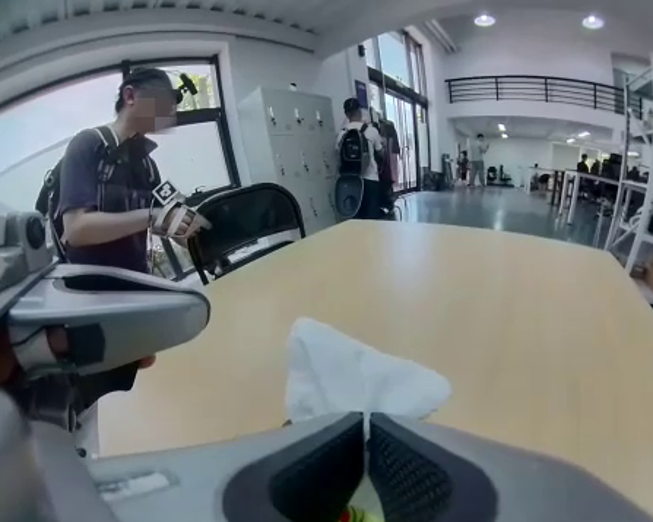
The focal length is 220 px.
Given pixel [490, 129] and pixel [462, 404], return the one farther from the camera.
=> Farther: pixel [490, 129]
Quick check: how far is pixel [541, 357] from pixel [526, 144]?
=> They're about 5.65 m apart.
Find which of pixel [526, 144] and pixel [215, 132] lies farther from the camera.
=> I think pixel [526, 144].
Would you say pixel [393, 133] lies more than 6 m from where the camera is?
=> no
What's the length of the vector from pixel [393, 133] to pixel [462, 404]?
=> roughly 3.17 m
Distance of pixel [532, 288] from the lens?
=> Somewhere near 0.28 m.
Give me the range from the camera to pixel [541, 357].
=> 0.16 m.
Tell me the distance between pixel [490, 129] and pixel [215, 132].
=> Looks like 5.14 m.
